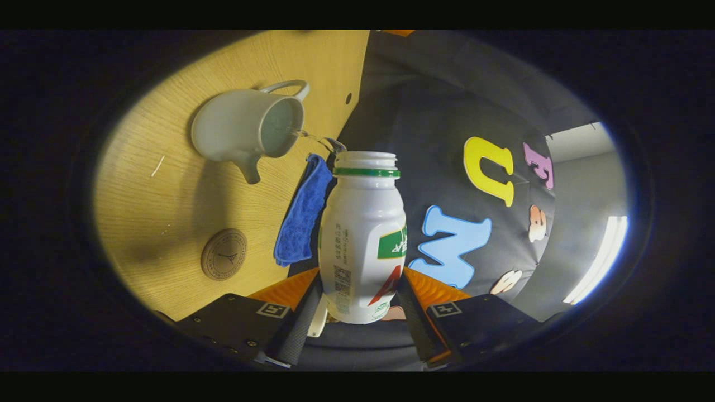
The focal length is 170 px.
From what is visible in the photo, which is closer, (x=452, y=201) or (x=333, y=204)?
(x=333, y=204)

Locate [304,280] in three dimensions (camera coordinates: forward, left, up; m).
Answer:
(0.116, 0.041, -0.057)

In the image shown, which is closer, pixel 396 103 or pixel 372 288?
pixel 372 288

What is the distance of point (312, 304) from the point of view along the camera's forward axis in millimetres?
101

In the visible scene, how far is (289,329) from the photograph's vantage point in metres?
0.055

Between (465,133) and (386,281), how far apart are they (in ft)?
2.026

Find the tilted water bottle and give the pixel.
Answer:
[363,234]

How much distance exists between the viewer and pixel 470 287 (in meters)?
0.498

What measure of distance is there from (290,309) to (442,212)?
0.506m

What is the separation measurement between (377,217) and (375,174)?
1.04 inches

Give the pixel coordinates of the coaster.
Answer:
[224, 254]

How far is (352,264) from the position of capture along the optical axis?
0.097m

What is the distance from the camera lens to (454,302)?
69 mm

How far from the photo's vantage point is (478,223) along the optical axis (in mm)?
459

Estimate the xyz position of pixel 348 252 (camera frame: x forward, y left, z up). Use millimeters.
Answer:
(95, 5, -24)

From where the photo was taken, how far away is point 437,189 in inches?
18.57

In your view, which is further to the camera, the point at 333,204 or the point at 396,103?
the point at 396,103

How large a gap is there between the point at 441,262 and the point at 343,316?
0.479m

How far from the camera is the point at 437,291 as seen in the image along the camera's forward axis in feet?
0.304
